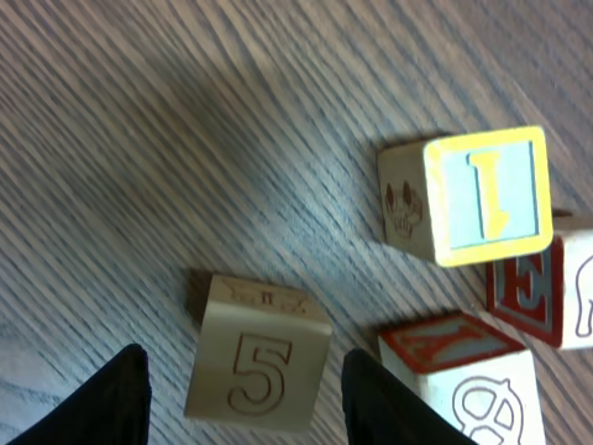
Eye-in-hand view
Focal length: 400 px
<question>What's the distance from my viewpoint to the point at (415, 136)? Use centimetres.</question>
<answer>about 12.5 cm</answer>
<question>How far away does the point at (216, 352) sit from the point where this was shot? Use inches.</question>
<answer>about 3.5 in</answer>
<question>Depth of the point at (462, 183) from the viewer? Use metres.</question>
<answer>about 0.096 m</answer>
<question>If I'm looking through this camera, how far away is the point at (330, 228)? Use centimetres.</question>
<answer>about 12.3 cm</answer>
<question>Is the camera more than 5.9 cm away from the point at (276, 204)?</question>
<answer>yep</answer>
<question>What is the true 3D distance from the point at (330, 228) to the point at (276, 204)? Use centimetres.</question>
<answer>about 1.8 cm</answer>
